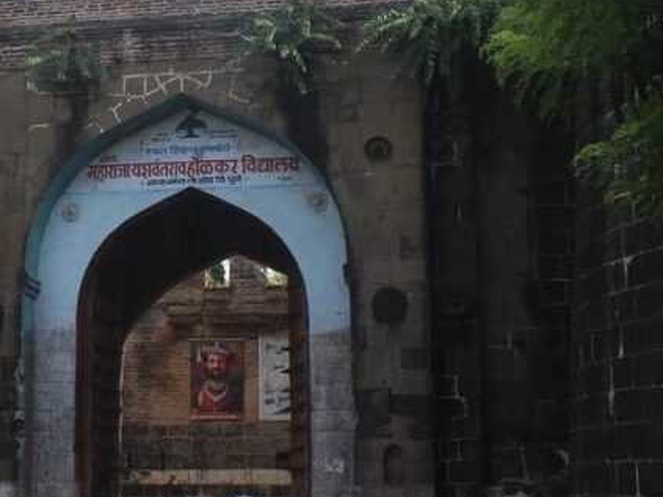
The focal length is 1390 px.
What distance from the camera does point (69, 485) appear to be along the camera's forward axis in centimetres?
1329

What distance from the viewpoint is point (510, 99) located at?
44.8 feet

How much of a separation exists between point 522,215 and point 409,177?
1172mm

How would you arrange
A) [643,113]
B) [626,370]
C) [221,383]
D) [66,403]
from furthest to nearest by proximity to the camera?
[221,383]
[66,403]
[626,370]
[643,113]

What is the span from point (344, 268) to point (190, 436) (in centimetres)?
1189

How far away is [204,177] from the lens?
14035 mm

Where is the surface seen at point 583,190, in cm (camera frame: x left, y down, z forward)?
(-222, -51, 1252)

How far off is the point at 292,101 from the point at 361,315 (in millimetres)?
2253

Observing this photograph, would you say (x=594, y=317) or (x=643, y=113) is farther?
(x=594, y=317)

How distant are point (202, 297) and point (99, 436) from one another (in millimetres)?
10640

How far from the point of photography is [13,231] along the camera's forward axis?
44.7 feet

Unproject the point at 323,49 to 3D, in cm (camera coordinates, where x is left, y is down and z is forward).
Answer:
(8, -193, 1355)

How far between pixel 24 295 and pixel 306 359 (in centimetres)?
285

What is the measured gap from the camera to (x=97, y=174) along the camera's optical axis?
1413cm

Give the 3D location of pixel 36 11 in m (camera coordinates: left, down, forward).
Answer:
(3.05, -2.46, 14.28)

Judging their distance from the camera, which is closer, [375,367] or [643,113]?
[643,113]

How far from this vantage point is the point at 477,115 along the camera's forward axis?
1371 centimetres

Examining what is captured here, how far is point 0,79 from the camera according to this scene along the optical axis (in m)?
13.8

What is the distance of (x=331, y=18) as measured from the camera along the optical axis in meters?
13.6

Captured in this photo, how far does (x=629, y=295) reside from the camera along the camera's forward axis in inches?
444

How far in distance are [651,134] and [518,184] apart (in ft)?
29.6

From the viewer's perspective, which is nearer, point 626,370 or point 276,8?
point 626,370

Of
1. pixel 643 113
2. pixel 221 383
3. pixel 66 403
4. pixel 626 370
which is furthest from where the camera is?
pixel 221 383
